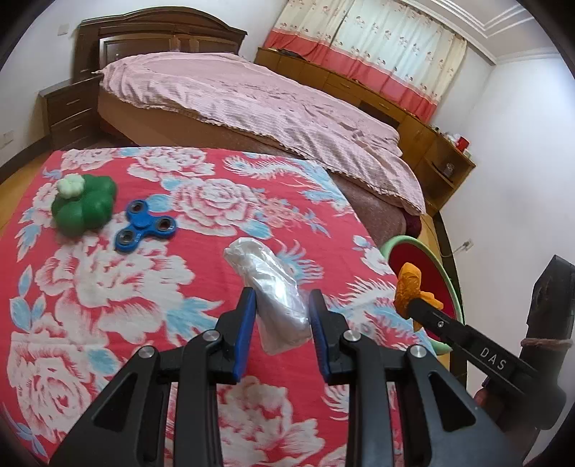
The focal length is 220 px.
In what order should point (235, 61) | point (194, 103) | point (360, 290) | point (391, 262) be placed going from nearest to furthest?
point (360, 290), point (391, 262), point (194, 103), point (235, 61)

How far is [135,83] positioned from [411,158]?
9.220 ft

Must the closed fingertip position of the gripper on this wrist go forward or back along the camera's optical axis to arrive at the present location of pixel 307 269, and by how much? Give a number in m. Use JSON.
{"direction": "forward", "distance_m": 0.115}

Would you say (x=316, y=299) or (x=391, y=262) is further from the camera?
(x=391, y=262)

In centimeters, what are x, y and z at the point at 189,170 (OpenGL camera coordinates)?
(-14.0, 9.8, -29.3)

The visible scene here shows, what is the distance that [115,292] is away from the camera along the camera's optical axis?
15.0 centimetres

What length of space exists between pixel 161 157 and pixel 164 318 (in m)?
0.255

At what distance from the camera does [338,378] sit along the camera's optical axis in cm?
6.3

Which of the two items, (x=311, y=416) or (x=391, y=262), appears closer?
(x=311, y=416)

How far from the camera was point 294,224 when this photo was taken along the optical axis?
292 millimetres

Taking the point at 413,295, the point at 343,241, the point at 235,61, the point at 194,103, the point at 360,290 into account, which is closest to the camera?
the point at 413,295

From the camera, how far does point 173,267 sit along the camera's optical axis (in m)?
0.191

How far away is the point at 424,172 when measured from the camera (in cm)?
212.7

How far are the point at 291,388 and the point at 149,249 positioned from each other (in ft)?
0.609

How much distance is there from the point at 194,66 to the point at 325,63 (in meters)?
2.113

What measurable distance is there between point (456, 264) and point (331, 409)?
5.750 feet

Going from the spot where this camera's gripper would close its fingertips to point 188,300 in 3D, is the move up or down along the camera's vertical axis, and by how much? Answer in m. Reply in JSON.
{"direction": "down", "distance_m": 0.020}

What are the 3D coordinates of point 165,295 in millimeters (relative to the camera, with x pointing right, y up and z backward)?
(-106, -51, -170)

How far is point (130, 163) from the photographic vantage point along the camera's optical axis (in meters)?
0.261

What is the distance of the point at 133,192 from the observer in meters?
0.230

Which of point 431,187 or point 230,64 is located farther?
point 431,187

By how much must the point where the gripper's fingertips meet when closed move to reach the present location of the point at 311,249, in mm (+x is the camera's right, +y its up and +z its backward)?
(33, 20, -140)

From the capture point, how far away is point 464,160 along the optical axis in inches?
64.79

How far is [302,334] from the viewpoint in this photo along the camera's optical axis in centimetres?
11.1

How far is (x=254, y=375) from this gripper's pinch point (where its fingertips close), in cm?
8.3

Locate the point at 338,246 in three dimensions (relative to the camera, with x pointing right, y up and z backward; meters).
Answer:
(0.073, -0.011, -0.292)

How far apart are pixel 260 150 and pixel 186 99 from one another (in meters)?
0.439
